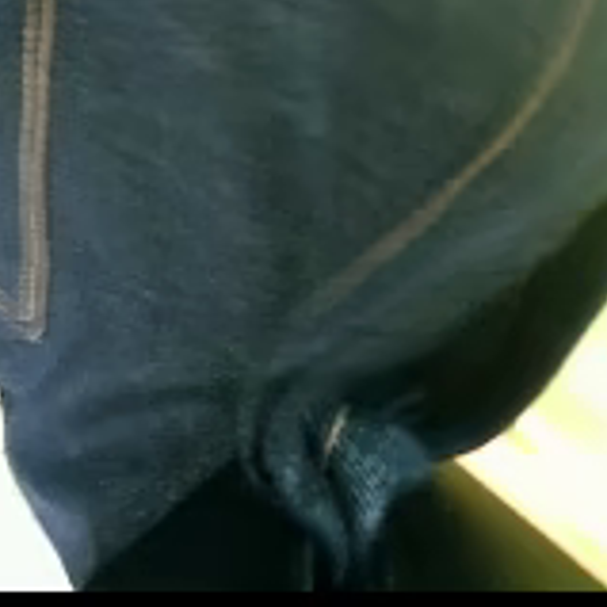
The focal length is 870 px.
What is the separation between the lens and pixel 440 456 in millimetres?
136

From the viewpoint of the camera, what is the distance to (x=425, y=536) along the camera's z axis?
11.3 centimetres

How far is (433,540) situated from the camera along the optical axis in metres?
0.11

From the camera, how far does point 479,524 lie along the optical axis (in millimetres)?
113

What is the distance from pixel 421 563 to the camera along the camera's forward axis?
0.11 meters

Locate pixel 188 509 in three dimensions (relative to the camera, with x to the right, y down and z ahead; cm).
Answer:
(-1.5, 2.8, 11.5)

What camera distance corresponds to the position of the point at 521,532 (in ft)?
0.37

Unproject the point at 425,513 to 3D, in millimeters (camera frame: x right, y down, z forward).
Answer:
(16, 28, 118)

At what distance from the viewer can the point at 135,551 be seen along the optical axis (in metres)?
0.10

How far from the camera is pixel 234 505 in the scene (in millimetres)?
116

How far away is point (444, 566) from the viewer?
10.6 centimetres
